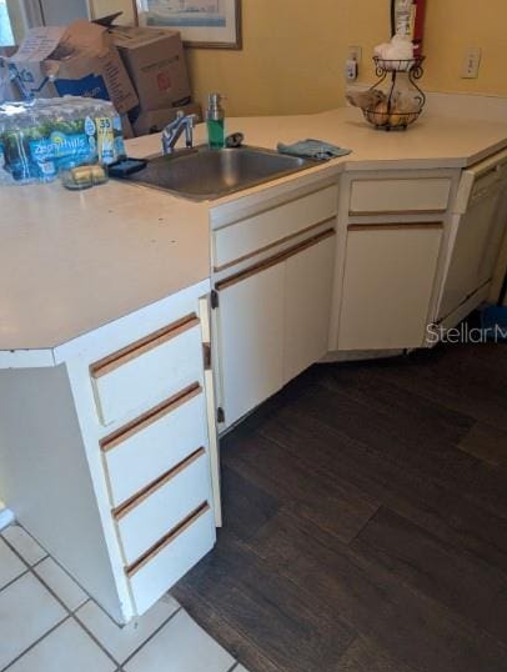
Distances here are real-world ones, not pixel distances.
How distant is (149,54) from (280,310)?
1.81 meters

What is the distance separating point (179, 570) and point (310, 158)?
1255 mm

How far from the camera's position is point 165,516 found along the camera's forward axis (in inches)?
45.2

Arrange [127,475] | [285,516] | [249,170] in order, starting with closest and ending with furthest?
[127,475]
[285,516]
[249,170]

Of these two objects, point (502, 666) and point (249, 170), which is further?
point (249, 170)

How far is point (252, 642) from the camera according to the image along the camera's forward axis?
1221 mm

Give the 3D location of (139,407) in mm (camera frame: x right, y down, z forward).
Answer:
(-213, 134, 972)

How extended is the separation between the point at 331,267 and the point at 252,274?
45 centimetres

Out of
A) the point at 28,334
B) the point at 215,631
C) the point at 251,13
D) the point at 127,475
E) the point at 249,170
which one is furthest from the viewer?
the point at 251,13

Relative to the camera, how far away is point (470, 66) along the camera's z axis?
2.06 metres

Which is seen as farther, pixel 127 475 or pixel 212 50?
pixel 212 50

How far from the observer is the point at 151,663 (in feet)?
3.90

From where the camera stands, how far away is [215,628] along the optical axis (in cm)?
125

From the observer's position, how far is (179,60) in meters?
2.86

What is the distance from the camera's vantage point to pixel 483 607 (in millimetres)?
1284

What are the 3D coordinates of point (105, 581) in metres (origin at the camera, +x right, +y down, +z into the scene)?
(-0.33, 0.55, 1.17)

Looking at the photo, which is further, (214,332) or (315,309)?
(315,309)

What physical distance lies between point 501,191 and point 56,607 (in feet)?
6.75

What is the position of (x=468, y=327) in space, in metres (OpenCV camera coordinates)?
(1.00, -0.04, 2.40)

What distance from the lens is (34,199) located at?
1323mm

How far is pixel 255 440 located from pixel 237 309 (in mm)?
529

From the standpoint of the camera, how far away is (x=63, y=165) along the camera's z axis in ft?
4.67

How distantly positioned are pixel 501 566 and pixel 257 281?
1.02 m
